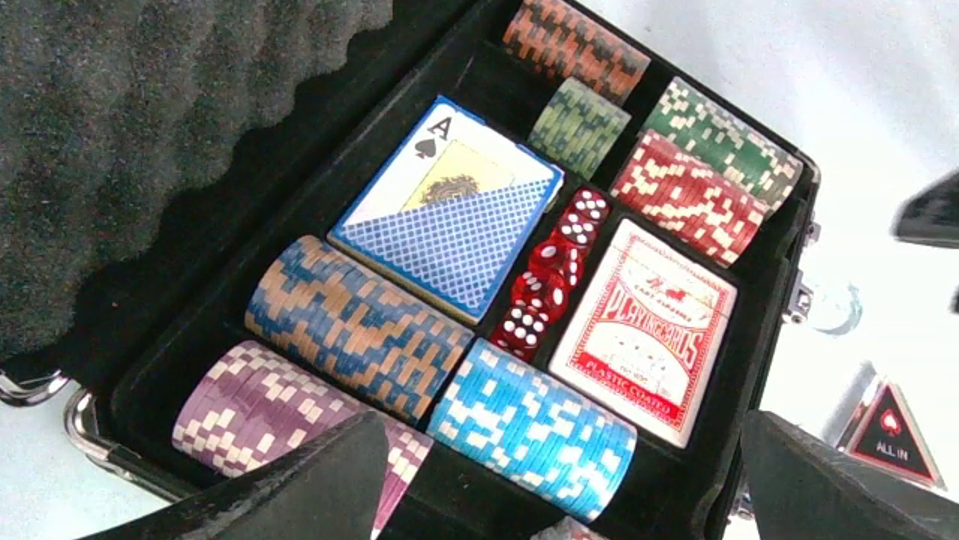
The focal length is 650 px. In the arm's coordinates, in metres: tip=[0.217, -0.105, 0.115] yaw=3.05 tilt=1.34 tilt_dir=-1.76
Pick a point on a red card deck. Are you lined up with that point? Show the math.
Red card deck: at (646, 350)
Going straight down, the gripper lands at: (459, 508)
Error right in the image ≈ 0.073 m
Error up in the image ≈ 0.069 m
Image right, in the arm's axes = (cos(yaw), sin(yaw)) = (cos(3.05), sin(3.05)) = (-0.996, 0.091)
Image up, in the arm's axes = (-sin(yaw), cos(yaw)) = (-0.091, -0.996)
Move = error right · image right + error up · image up = 0.073 · (-0.996, 0.091) + 0.069 · (-0.091, -0.996) = (-0.079, -0.062) m
New position = tip + move = (0.217, -0.105) + (-0.079, -0.062) = (0.138, -0.167) m
Distance to move = √((-0.079)² + (-0.062)²) = 0.100 m
Lined up (within 0.02 m)? 0.100 ≥ 0.02, so no
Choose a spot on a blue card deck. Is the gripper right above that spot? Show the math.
Blue card deck: at (454, 206)
Going straight down, the gripper lands at: (459, 508)
Error right in the image ≈ -0.013 m
Error up in the image ≈ 0.118 m
Image right, in the arm's axes = (cos(yaw), sin(yaw)) = (cos(3.05), sin(3.05)) = (-0.996, 0.091)
Image up, in the arm's axes = (-sin(yaw), cos(yaw)) = (-0.091, -0.996)
Move = error right · image right + error up · image up = -0.013 · (-0.996, 0.091) + 0.118 · (-0.091, -0.996) = (0.002, -0.119) m
New position = tip + move = (0.217, -0.105) + (0.002, -0.119) = (0.219, -0.224) m
Distance to move = √(0.002² + (-0.119)²) = 0.119 m
Lined up (within 0.02 m)? 0.119 ≥ 0.02, so no
